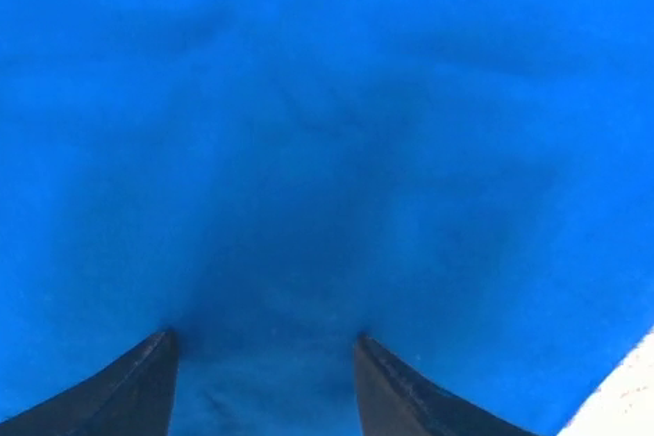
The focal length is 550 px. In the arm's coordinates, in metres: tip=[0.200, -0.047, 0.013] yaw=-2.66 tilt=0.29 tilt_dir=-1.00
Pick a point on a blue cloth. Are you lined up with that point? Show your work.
Blue cloth: pixel (271, 150)
Going straight down, the gripper lands at: (263, 336)
Gap right in the image ≈ 0.002 m
Gap up in the image ≈ 0.053 m
Image right, in the arm's axes = (cos(yaw), sin(yaw)) = (cos(-2.66), sin(-2.66)) = (-0.886, -0.463)
Image up, in the arm's axes = (-sin(yaw), cos(yaw)) = (0.463, -0.886)
Move = gap right × image right + gap up × image up = 0.002 × (-0.886, -0.463) + 0.053 × (0.463, -0.886) = (0.023, -0.048) m
New position = tip + move = (0.200, -0.047) + (0.023, -0.048) = (0.223, -0.095) m
Length of the move = √(0.023² + (-0.048)²) = 0.053 m
Lined up (within 0.02 m)? 0.053 ≥ 0.02, so no
